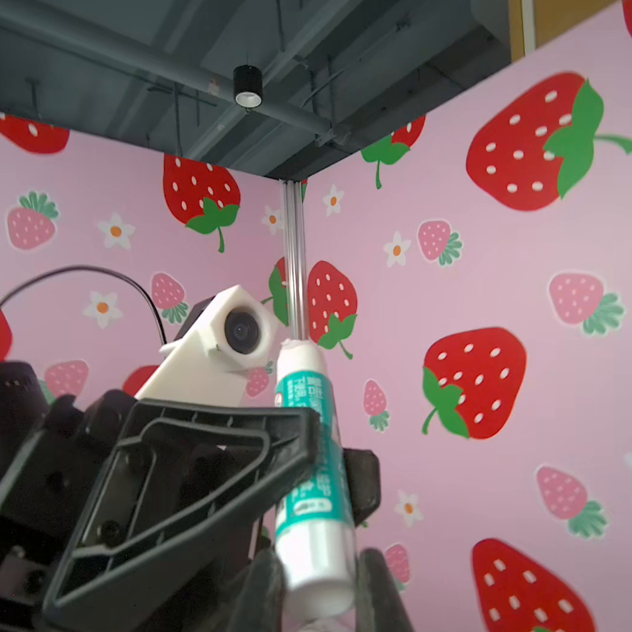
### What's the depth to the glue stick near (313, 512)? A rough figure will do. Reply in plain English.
Estimated at 0.09 m.

